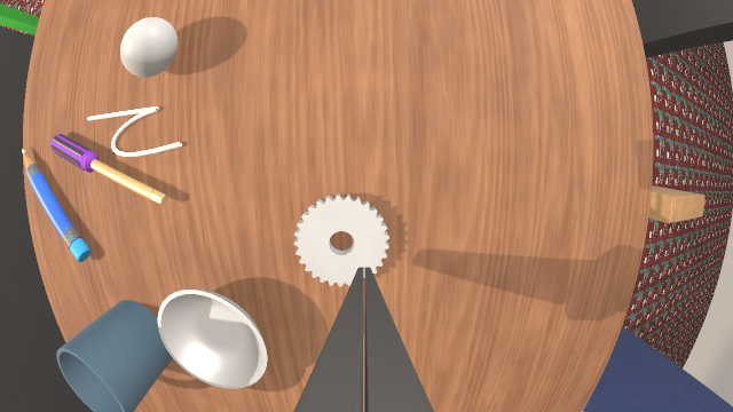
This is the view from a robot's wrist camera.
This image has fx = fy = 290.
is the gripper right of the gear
yes
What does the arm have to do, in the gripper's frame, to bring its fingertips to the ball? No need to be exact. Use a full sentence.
In gripper coordinates, the offset from the fingertips to the ball is 0.12 m left, 0.13 m up and 0.02 m forward.
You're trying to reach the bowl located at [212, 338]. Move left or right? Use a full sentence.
For alignment with the bowl, the direction of travel is left.
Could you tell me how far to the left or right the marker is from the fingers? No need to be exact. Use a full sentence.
The left-right offset of the marker with respect to the end effector is 0.26 m left.
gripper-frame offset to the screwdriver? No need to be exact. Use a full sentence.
To land the fingertips on the screwdriver, translate the gripper 0.20 m left, 0.07 m up and 0.02 m forward.
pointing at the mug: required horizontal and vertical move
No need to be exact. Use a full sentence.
Pointing the fingers straight at the mug calls for a shift of 0.16 m left and 0.04 m down.
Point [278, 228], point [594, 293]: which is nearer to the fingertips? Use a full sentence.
The hand is nearer to either point [278, 228] or point [594, 293], and that one is point [278, 228].
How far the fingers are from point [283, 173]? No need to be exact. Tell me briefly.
Distance from the fingertips to point [283, 173]: 0.07 m.
